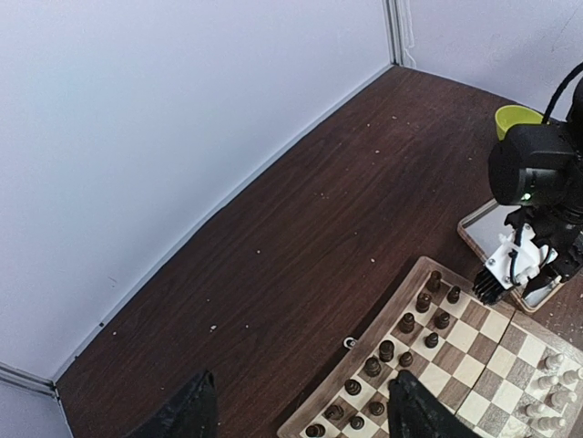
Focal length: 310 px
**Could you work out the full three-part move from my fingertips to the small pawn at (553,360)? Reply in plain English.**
29 cm right, 15 cm down and 10 cm forward in the hand's frame.

